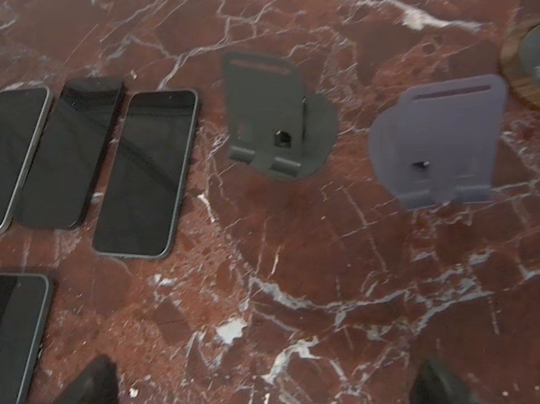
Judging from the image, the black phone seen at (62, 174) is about 14.6 cm long.
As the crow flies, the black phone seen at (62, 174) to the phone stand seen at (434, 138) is 31.7 cm.
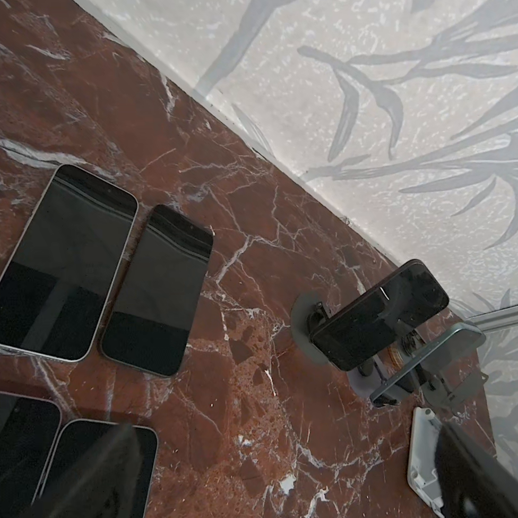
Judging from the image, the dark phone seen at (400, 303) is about 14.4 cm long.
